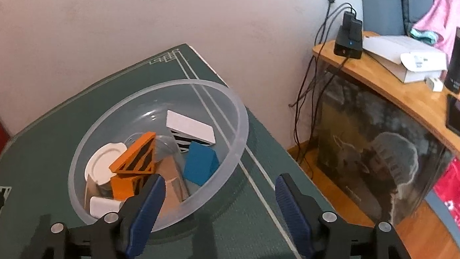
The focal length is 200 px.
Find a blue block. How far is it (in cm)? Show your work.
Pixel: (201, 161)
Opposite edges: (195, 183), (207, 146)
Size in the image = √((207 - 195)² + (183 - 146)²) = 39 px
Actual size ≈ 3.6 cm
Distance = focal length · actual size / size in the image = 200 · 3.6 / 39 = 18.5 cm
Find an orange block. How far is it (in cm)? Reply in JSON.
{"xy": [138, 156], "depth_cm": 17.7}
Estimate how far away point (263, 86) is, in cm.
69.6
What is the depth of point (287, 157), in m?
0.188
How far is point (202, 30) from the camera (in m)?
0.540
